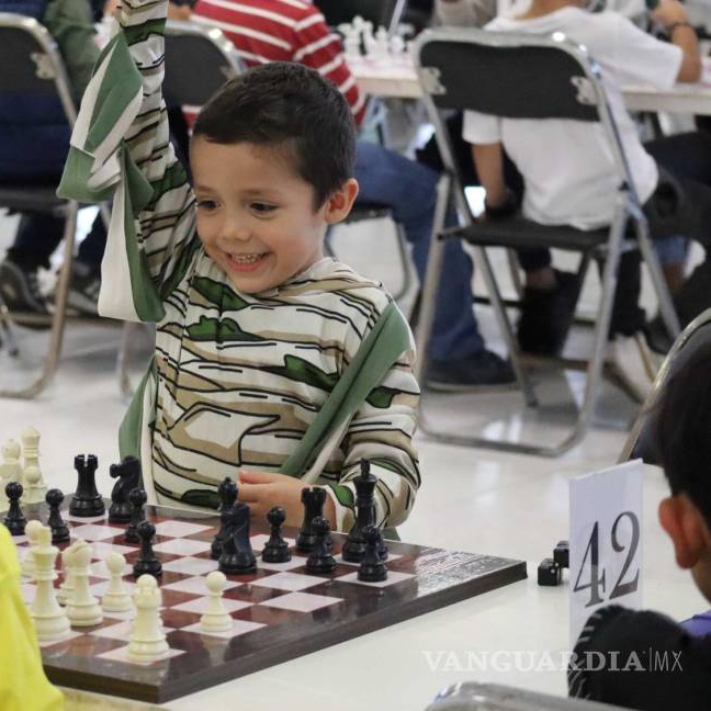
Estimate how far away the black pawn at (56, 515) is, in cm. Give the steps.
Edges: (53, 488), (61, 549)
True size: about 5.5 cm
Size in the image = sqrt((61 - 53)^2 + (549 - 488)^2) = 62 px
Focal length: about 3120 px
Distance from the camera = focal length * true size / size in the image = 3120 * 5.5 / 62 = 276.8 cm
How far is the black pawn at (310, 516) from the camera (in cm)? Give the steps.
Edges: (315, 487), (307, 554)
True size: about 5.9 cm
Size in the image = sqrt((315 - 307)^2 + (554 - 487)^2) = 67 px
Distance from the camera = focal length * true size / size in the image = 3120 * 5.9 / 67 = 274.7 cm
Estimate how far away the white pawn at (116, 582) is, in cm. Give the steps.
Edges: (117, 552), (117, 614)
True size: about 5.0 cm
Size in the image = 614 - 552 = 62 px
Distance from the camera = focal length * true size / size in the image = 3120 * 5.0 / 62 = 251.6 cm
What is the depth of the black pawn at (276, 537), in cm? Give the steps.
Edges: (276, 507), (276, 563)
True size: about 4.8 cm
Size in the image = 563 - 507 = 56 px
Distance from the camera = focal length * true size / size in the image = 3120 * 4.8 / 56 = 267.4 cm
